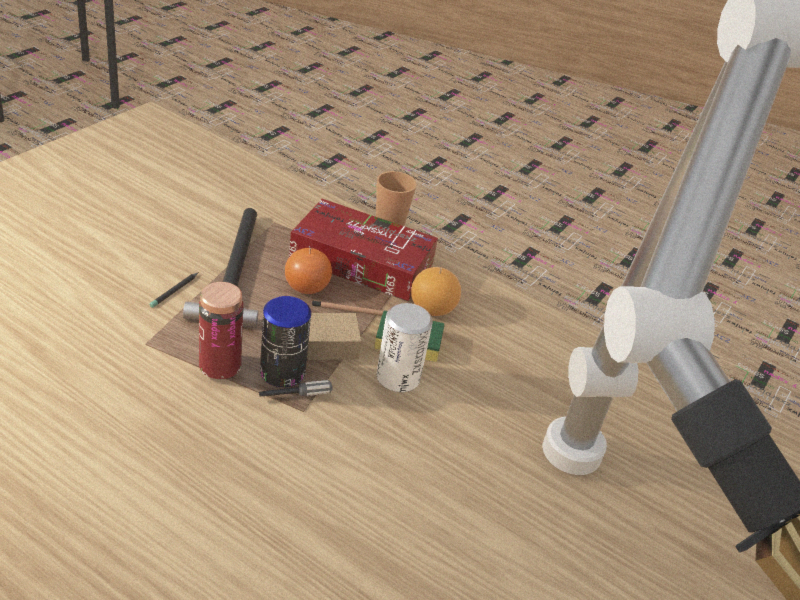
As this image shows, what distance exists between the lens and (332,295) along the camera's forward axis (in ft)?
4.79

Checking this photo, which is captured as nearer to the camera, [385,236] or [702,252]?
[702,252]

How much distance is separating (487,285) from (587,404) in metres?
0.41

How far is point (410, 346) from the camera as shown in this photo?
125.1 centimetres

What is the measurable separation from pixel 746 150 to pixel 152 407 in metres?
0.83

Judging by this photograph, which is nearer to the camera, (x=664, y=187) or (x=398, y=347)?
(x=398, y=347)

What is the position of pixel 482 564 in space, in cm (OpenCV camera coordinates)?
(10.1, 32.5, 110.1)

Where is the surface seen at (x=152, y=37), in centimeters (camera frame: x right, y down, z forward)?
(-99.6, -105.7, 360.4)

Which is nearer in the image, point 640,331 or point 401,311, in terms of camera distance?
point 640,331

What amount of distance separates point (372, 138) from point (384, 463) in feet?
7.10

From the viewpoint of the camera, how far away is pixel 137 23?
368.6cm

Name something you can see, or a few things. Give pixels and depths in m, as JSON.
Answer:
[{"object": "jar", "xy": [220, 330], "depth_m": 1.214}, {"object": "can", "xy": [404, 347], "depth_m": 1.252}]

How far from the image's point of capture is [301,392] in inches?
49.79

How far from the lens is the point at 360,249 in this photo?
4.831 ft

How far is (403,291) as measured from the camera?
146.7cm

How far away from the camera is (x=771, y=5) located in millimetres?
785

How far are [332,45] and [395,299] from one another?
100.75 inches

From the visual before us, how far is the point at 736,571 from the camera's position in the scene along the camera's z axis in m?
1.15
